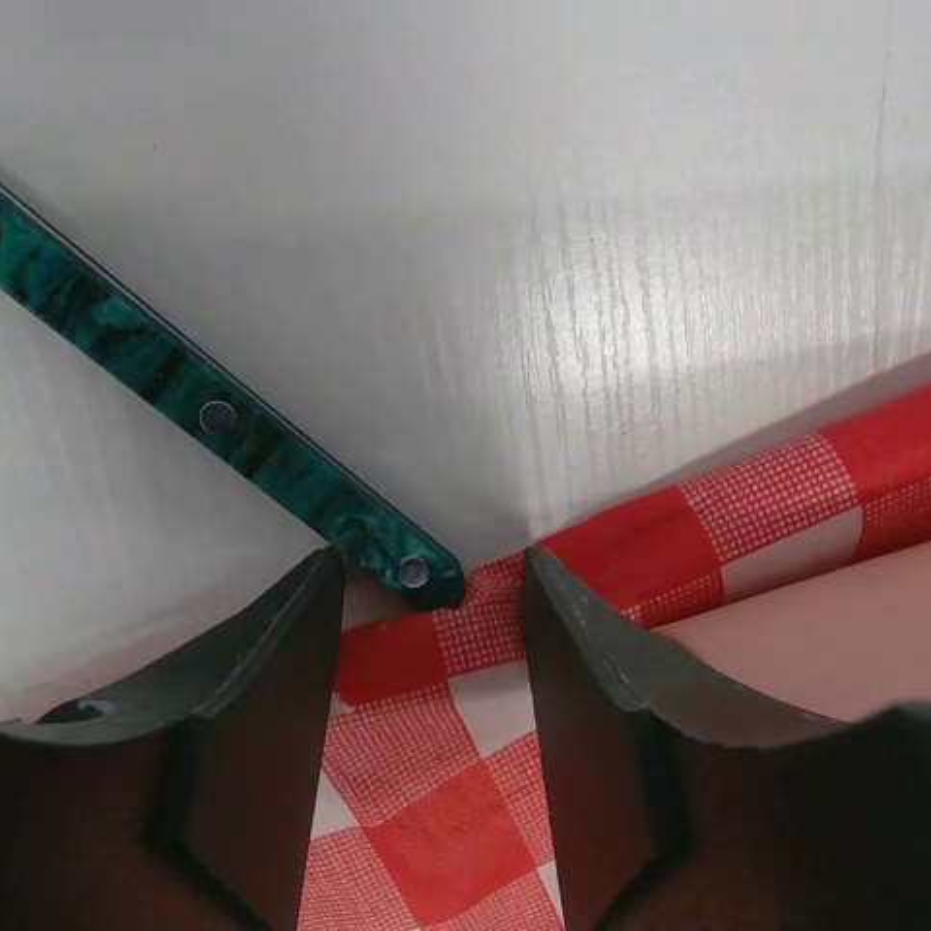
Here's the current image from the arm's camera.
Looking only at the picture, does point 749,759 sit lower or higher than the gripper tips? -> lower
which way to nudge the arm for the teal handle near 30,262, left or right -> left
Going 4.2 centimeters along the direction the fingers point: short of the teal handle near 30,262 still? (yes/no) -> no
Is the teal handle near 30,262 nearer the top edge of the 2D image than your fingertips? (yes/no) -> yes
